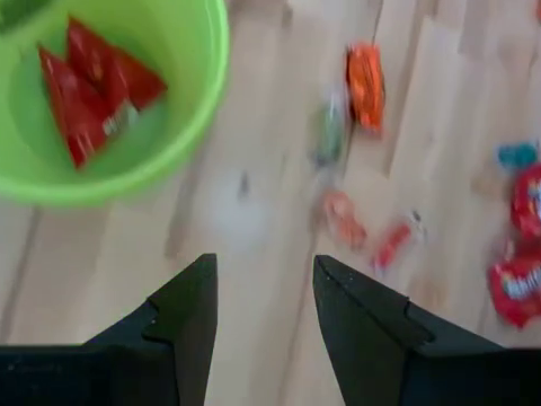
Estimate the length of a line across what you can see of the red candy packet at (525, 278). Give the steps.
Real span ≈ 7.5 cm
Edges: (517, 241), (535, 316)
Apparent span = √((535 - 517)² + (316 - 241)²) = 77 px
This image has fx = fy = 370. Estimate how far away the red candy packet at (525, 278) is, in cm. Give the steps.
Distance = focal length · real span / apparent span = 370 · 7.5 / 77 = 36.0 cm
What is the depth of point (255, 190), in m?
0.292
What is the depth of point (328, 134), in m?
0.301
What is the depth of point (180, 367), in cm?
6.3
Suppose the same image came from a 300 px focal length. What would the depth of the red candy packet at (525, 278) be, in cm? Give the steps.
Distance = focal length · real span / apparent span = 300 · 7.5 / 77 = 29.2 cm
